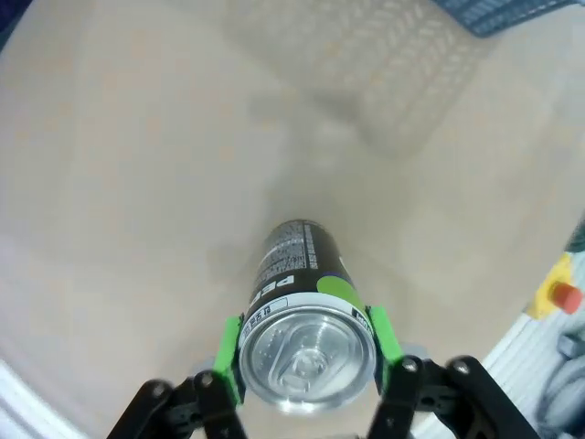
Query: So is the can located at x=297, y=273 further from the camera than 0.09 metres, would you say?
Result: Yes
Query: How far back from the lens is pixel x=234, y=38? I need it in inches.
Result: Around 9 inches
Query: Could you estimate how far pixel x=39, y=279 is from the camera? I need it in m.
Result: Around 0.25 metres
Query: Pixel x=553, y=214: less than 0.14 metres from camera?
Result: No
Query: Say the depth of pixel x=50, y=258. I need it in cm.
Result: Around 25 centimetres
